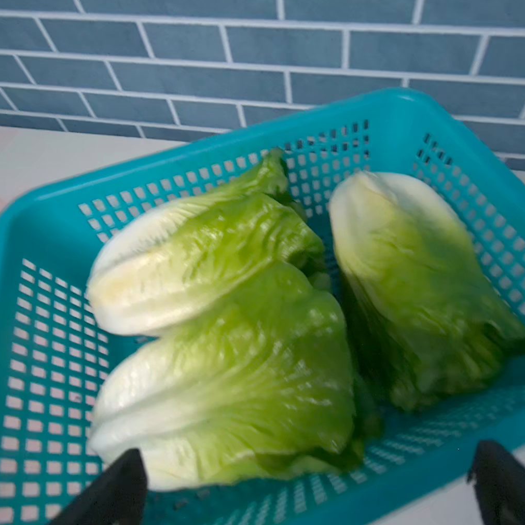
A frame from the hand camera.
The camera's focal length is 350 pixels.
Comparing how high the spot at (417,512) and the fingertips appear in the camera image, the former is lower.
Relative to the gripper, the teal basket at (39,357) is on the left.
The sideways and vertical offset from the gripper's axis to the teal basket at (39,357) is 17.4 centimeters left and 6.7 centimeters down.
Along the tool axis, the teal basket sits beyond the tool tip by 11.4 centimeters.
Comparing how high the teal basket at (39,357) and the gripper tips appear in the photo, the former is higher.
